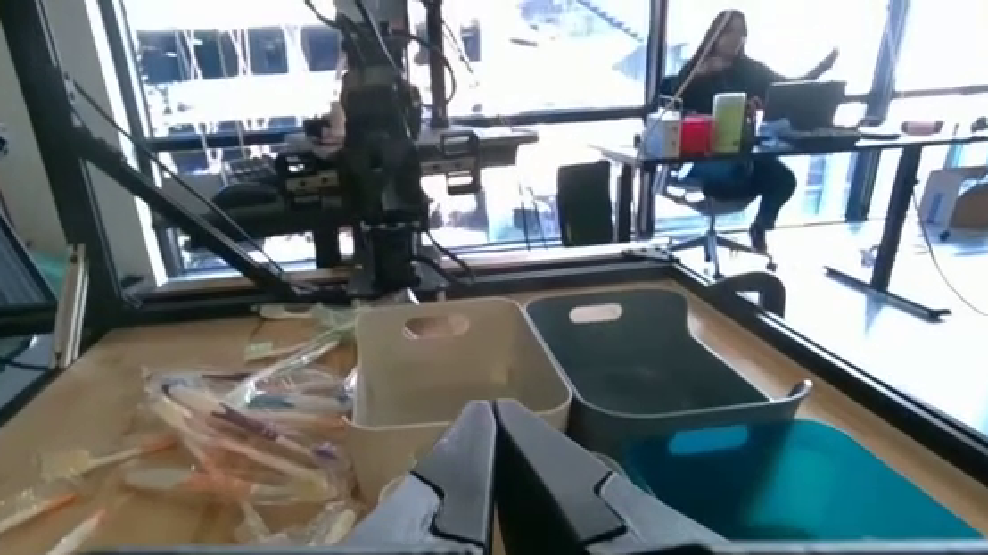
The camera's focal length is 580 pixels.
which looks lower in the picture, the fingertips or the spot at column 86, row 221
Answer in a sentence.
The fingertips are lower in the picture.

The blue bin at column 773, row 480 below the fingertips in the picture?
Yes.

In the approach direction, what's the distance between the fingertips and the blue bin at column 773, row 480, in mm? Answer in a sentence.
Moving straight along its axis, the tool tip reaches the level of the blue bin at column 773, row 480 after 187 millimetres.

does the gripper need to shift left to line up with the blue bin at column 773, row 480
no

